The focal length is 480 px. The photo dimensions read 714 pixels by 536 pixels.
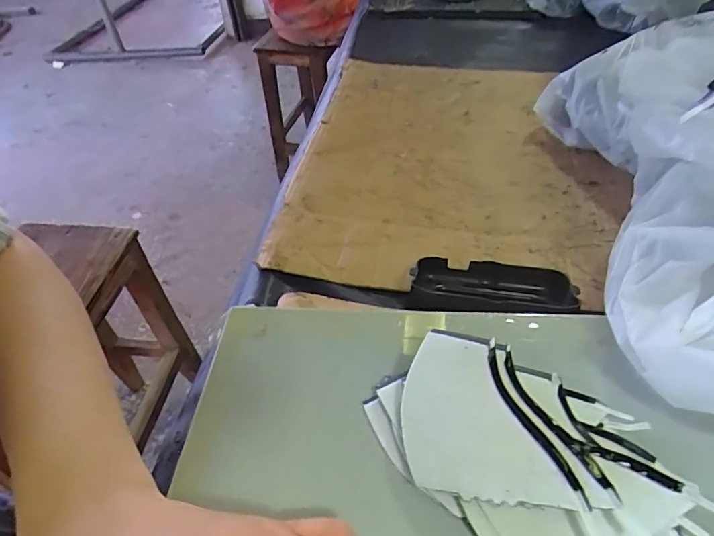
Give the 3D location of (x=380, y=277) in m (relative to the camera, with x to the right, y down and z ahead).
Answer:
(0.019, 0.007, 0.376)

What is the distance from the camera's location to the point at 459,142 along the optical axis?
528 millimetres

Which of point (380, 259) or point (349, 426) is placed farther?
point (380, 259)

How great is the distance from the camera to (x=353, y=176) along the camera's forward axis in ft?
1.564

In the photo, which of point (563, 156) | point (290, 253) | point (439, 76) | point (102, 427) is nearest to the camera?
point (102, 427)

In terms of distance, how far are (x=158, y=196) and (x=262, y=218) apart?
45.3 cm

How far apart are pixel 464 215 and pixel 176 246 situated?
1.221 metres

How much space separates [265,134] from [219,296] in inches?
30.02

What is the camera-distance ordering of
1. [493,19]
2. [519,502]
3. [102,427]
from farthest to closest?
[493,19] > [102,427] > [519,502]

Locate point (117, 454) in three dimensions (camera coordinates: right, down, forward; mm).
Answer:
(-104, 81, 209)

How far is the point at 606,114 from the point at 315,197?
27.6 cm

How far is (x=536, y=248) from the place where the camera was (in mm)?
402

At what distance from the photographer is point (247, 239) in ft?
4.776

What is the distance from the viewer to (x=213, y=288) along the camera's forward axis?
4.471 feet

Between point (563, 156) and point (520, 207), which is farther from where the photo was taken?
point (563, 156)

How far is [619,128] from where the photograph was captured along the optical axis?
435 mm

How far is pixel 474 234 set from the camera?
41.4 centimetres

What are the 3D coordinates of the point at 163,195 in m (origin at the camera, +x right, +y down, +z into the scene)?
(-0.673, -0.251, 1.681)

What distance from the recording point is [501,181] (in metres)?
0.466

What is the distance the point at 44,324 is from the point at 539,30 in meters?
0.769

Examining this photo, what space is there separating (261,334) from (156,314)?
676 mm

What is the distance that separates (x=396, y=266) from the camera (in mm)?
380

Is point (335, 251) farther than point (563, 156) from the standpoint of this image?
No
